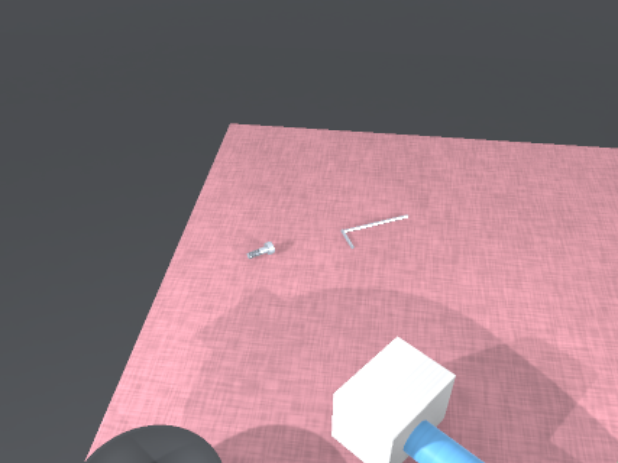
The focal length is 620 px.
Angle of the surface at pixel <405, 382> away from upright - 90°
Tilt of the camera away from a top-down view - 50°
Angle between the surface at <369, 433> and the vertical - 1°
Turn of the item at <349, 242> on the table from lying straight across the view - 20°
